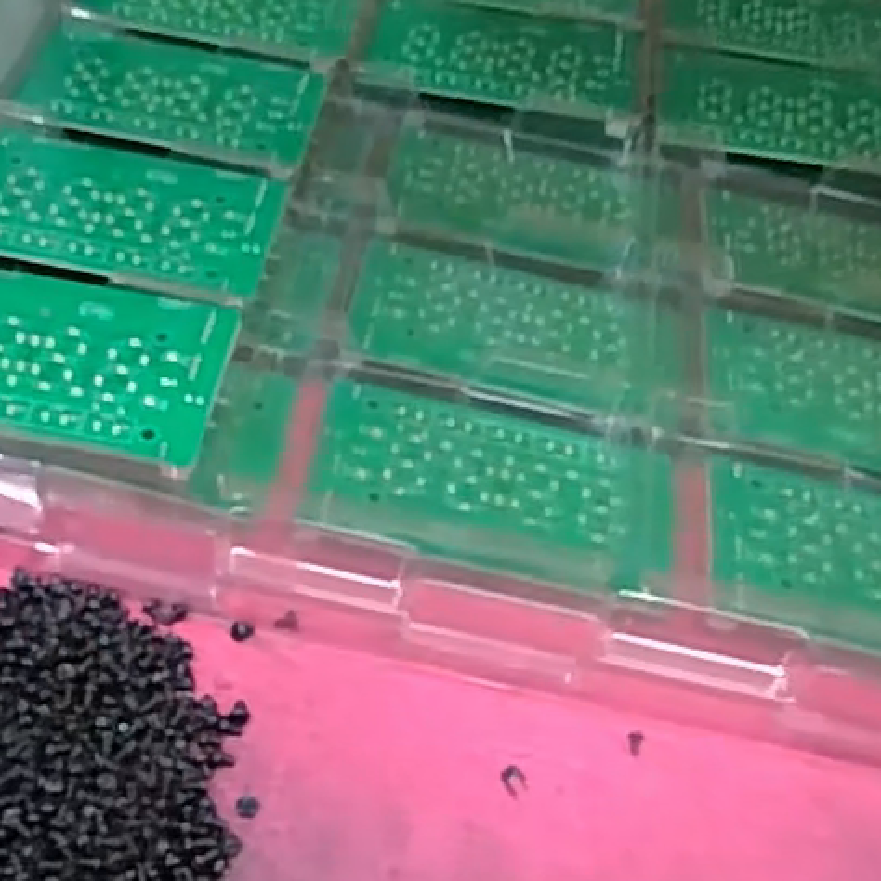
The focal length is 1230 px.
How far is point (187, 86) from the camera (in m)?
0.455
